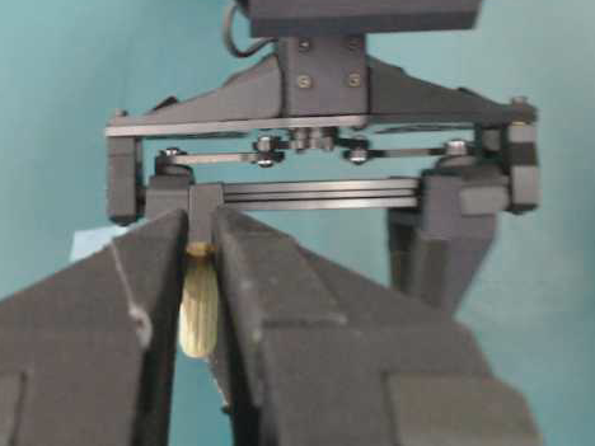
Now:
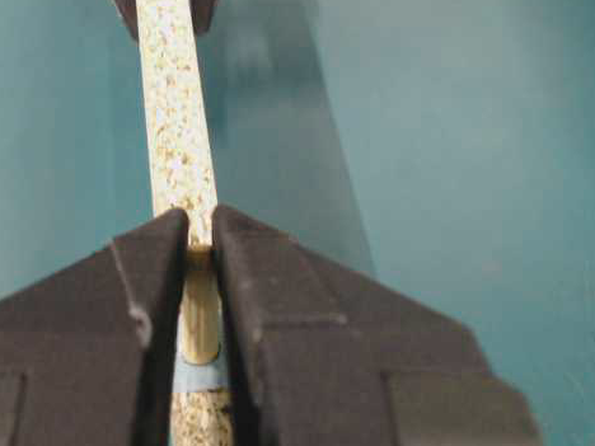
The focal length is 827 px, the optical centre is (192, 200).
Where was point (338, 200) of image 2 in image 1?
out of view
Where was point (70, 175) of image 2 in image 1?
out of view
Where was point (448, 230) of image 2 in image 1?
out of view
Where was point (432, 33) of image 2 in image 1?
[566, 435]
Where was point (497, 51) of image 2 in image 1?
out of view
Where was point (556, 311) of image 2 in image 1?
out of view
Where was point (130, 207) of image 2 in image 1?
out of view
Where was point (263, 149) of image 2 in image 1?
out of view
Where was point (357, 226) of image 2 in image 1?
out of view
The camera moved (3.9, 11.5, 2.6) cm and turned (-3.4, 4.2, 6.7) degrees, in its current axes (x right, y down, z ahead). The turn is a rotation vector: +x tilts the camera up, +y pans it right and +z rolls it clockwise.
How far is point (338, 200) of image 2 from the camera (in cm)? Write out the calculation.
In image 1: out of view, so can't triangulate
Depth by eye ≈ 26.3 cm
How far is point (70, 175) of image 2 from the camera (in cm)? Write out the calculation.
In image 1: out of view, so can't triangulate
Depth by eye ≈ 28.5 cm
